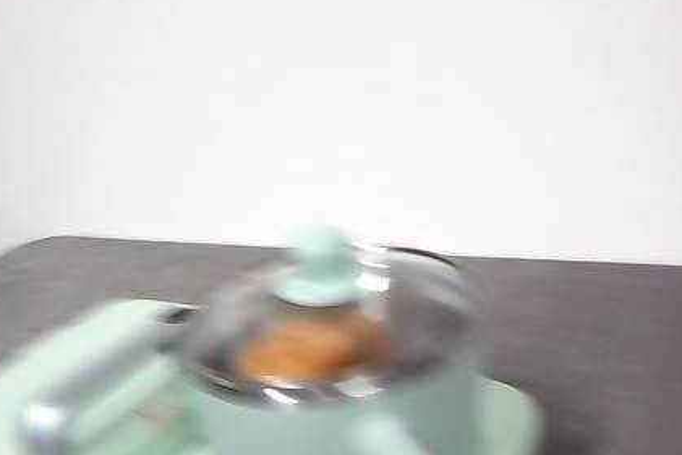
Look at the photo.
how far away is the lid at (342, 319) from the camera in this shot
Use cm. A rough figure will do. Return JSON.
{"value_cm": 37}
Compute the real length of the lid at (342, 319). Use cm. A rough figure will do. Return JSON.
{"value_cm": 15}
